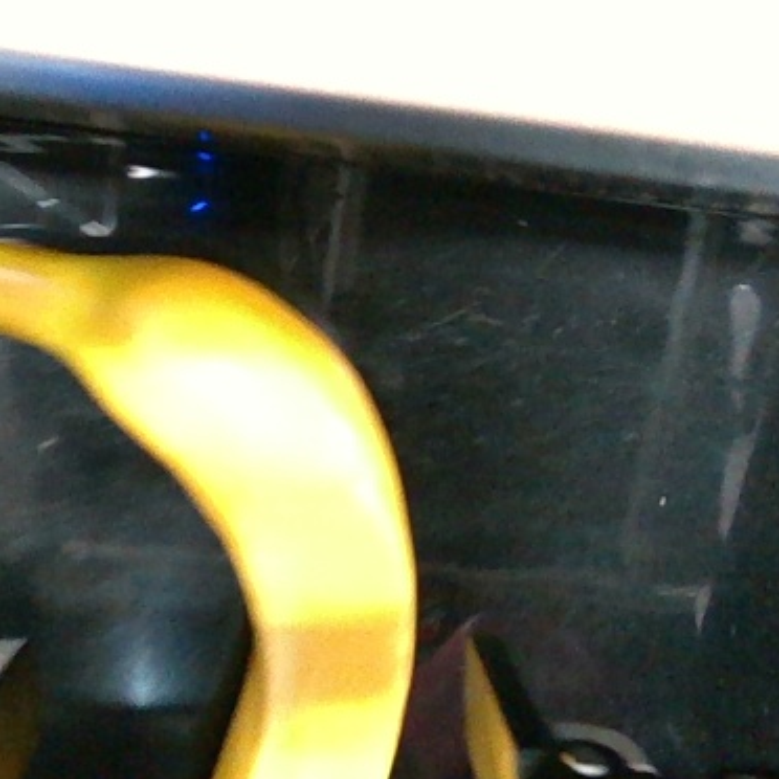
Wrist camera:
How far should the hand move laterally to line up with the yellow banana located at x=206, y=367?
Left 0.7 cm.
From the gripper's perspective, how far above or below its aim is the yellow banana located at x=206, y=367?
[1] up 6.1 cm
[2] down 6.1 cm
[1]
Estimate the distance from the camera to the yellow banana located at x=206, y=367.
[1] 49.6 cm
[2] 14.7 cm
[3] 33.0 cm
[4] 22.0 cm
[2]
